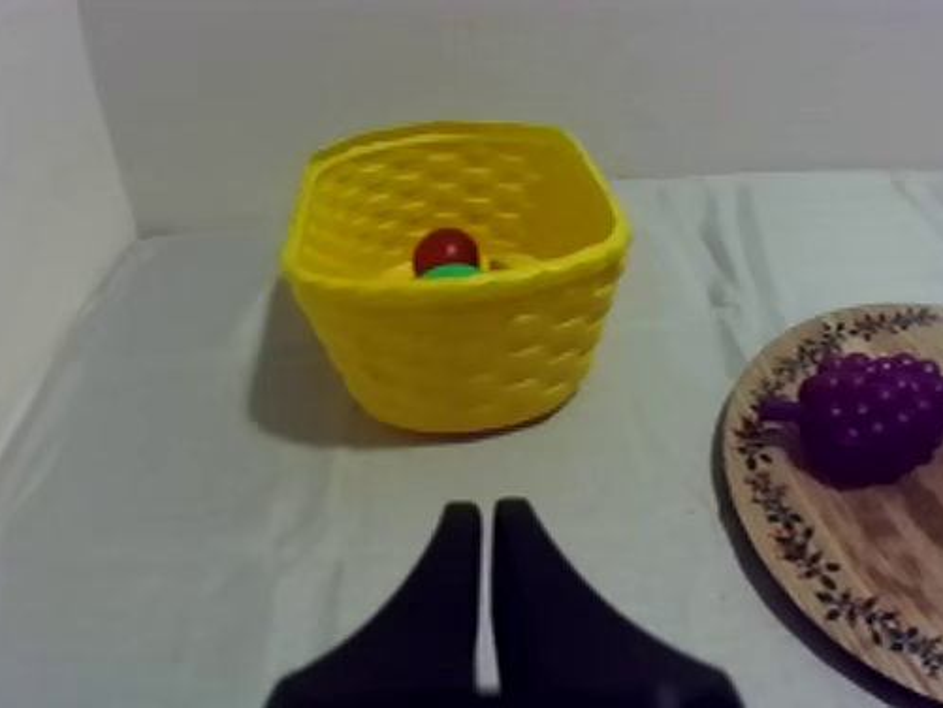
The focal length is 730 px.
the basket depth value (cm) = 37.9
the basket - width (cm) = 17.6
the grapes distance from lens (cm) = 34.1
